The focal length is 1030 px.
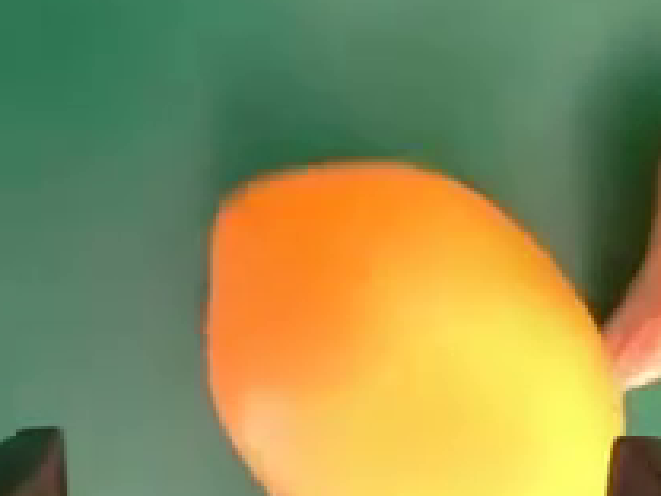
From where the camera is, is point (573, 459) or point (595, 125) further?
point (595, 125)

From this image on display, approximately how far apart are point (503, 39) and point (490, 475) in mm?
70

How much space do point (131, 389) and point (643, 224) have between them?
0.294 ft

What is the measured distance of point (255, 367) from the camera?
0.407 feet

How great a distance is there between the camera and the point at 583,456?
0.126m

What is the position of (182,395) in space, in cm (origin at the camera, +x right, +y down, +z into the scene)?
(-2.6, 2.5, 17.4)

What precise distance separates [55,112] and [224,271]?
43 mm

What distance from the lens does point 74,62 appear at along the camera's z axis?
15.3cm

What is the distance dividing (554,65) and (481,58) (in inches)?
0.46

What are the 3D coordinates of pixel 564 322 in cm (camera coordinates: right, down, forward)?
(2.9, 0.9, 13.1)

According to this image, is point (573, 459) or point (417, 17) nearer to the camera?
point (573, 459)

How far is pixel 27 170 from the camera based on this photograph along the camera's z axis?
15.7cm

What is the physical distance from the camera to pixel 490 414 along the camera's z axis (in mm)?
121

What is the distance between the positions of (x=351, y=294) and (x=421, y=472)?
2.2cm

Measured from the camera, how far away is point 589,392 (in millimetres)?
129

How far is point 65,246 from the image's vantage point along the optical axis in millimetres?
163

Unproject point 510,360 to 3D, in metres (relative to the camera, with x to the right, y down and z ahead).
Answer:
(0.021, 0.013, 0.123)

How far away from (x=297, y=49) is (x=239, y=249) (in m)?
0.040

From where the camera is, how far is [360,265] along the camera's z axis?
0.123 meters

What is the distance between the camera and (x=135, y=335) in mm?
170
